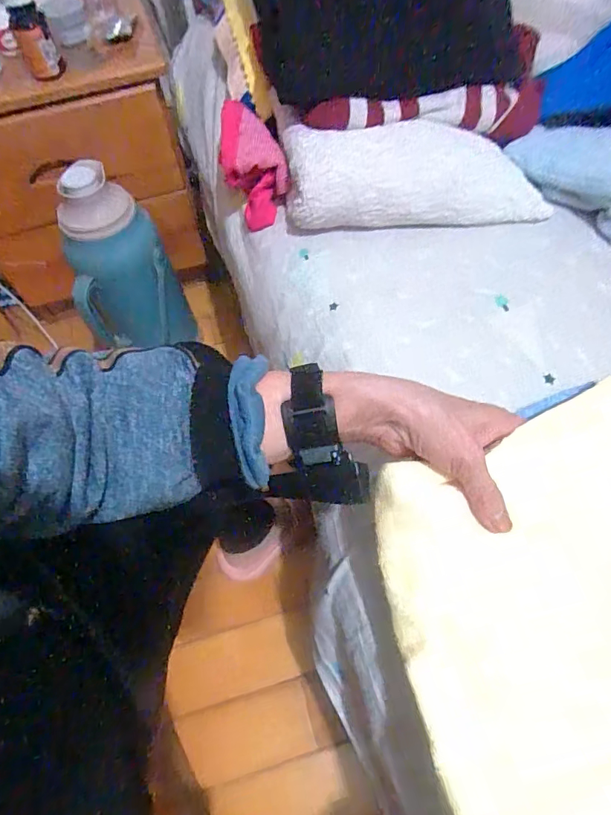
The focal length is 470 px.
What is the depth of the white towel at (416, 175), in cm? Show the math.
Endpoints: (287, 216), (553, 208)
Physical size: about 31.7 cm
Size in the image = sqrt((553 - 287)^2 + (216 - 208)^2) = 266 px
Distance = focal length * physical size / size in the image = 470 * 31.7 / 266 = 56.0 cm
